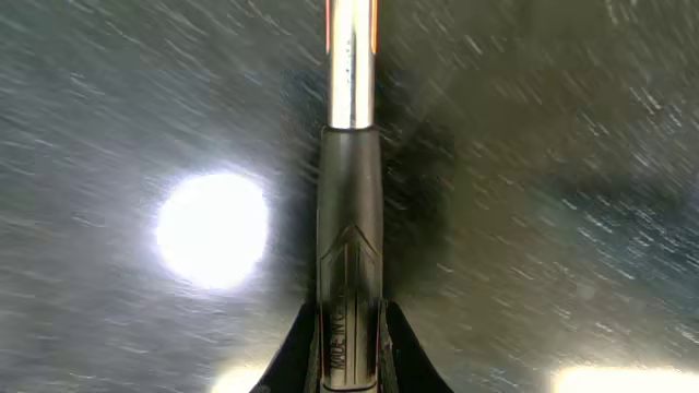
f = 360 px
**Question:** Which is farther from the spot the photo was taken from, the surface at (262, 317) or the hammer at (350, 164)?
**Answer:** the surface at (262, 317)

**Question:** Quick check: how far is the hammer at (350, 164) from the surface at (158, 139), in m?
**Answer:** roughly 0.045 m

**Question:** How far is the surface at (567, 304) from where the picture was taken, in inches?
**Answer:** roughly 3.5 in

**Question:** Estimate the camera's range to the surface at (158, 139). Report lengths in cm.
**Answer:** roughly 8.2 cm

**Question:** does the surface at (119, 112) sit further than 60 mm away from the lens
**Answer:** yes

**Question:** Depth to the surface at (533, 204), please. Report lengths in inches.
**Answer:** roughly 3.3 in

